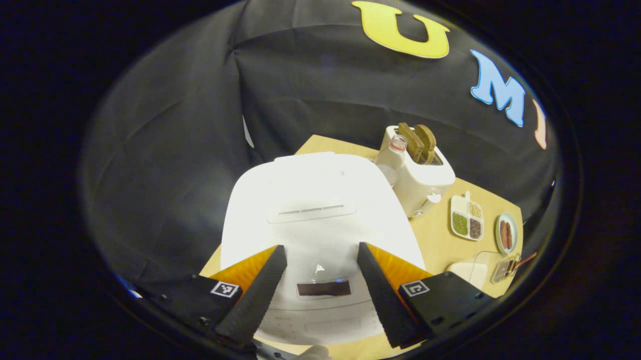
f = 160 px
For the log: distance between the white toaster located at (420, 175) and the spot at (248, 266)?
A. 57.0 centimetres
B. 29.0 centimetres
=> B. 29.0 centimetres
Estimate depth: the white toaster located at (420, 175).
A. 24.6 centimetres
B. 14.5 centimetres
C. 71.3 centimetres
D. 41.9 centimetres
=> A. 24.6 centimetres
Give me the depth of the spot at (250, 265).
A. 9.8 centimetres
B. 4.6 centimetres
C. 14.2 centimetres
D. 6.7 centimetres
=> A. 9.8 centimetres
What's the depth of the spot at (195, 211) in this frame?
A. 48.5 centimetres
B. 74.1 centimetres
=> A. 48.5 centimetres
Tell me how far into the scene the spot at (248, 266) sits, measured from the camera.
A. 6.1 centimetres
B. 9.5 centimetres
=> B. 9.5 centimetres
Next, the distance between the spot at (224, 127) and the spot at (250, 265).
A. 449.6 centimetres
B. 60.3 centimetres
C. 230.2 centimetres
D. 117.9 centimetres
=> B. 60.3 centimetres
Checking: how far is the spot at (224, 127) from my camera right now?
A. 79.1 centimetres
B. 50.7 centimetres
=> B. 50.7 centimetres
